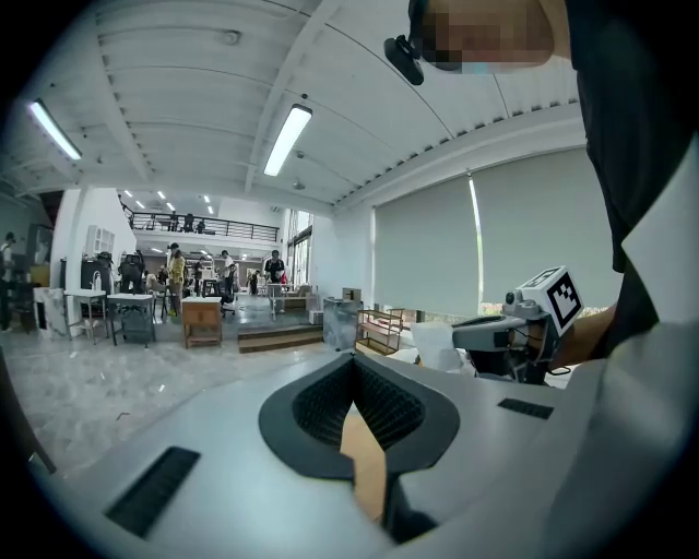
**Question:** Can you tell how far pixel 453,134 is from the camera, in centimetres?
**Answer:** 147.7 centimetres

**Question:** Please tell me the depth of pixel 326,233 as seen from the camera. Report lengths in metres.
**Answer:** 4.119 metres

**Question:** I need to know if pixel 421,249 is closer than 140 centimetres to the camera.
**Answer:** Nope

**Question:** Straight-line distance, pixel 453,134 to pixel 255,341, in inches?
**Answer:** 161.3 inches

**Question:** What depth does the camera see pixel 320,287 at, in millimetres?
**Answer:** 4223 millimetres

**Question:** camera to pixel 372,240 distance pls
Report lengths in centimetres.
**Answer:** 311.9 centimetres

